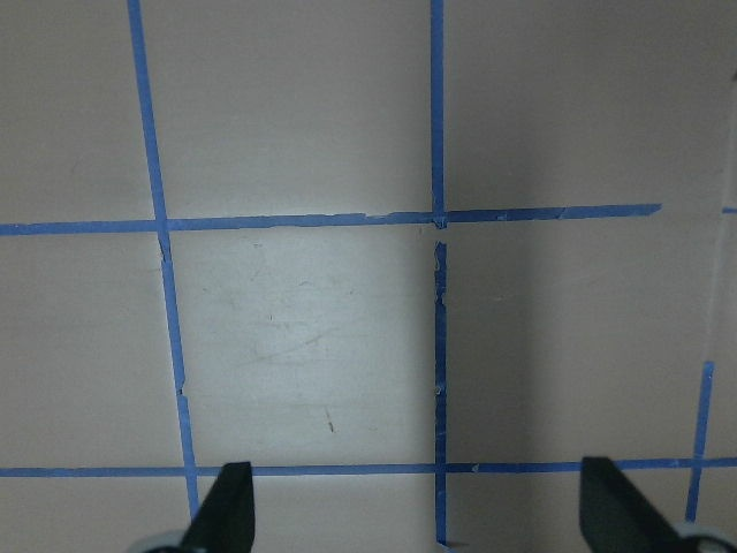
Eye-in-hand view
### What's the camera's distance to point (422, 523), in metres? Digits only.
0.526

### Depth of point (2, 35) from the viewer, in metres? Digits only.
0.437

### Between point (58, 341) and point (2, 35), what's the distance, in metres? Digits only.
0.266

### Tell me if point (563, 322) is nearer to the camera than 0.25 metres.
no

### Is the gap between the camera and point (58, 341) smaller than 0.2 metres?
no

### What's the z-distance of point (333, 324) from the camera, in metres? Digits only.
0.484

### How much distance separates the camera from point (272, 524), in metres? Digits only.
0.531

